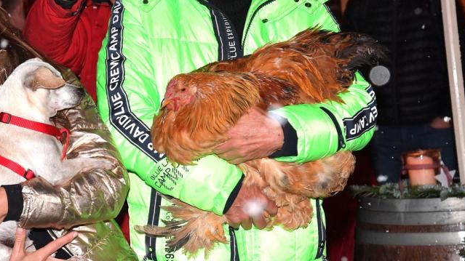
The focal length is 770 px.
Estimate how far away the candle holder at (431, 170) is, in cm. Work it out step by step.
Opposite edges: (404, 168), (447, 168)
Real size ≈ 18.3 cm
Size in the image = 447 − 404 = 43 px
Distance = focal length × real size / size in the image = 770 × 18.3 / 43 = 327.7 cm
